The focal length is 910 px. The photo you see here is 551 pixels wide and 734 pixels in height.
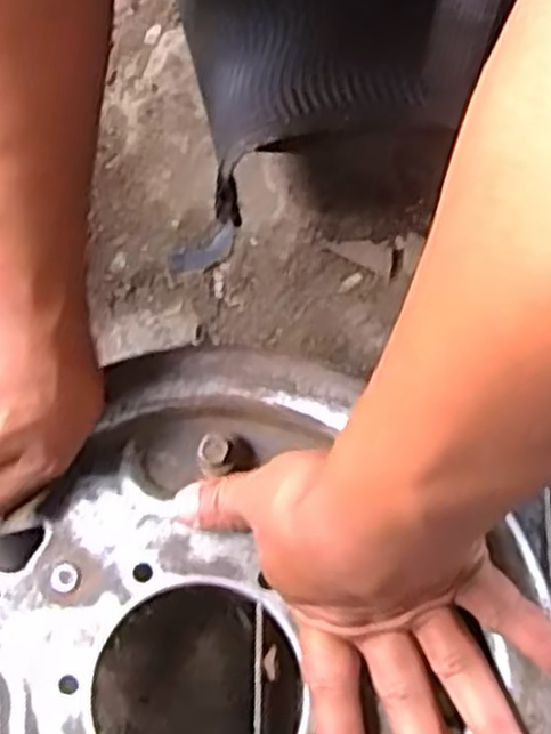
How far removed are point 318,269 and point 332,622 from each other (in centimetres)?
26.0

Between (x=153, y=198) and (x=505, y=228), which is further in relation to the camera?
(x=153, y=198)

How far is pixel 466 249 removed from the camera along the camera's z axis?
7.88 inches

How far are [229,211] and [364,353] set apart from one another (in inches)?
4.57

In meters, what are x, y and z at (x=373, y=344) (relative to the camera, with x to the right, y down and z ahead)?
(0.059, -0.014, 0.546)

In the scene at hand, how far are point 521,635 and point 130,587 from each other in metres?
0.169

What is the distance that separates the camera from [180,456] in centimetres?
42.3

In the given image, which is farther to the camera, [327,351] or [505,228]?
[327,351]

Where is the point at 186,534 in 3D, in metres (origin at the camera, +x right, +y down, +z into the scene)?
(-0.040, 0.075, 0.412)

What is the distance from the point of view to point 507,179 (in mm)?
181

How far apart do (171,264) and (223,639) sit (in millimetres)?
227

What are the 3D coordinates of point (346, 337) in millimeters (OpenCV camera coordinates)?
(43, -18, 550)

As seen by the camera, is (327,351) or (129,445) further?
(327,351)

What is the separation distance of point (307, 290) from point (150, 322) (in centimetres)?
9.8

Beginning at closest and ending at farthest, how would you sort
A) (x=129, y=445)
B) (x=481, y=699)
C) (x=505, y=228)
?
(x=505, y=228)
(x=481, y=699)
(x=129, y=445)

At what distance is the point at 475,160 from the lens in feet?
0.640

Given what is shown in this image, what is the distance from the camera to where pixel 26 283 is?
0.363 meters

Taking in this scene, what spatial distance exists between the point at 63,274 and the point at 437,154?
11.26 inches

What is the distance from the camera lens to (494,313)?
0.620 ft

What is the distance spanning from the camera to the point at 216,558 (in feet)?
1.336

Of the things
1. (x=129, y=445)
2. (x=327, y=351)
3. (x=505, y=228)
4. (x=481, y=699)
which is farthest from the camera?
(x=327, y=351)

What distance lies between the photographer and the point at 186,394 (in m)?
0.418

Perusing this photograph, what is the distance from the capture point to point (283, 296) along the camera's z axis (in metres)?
0.562
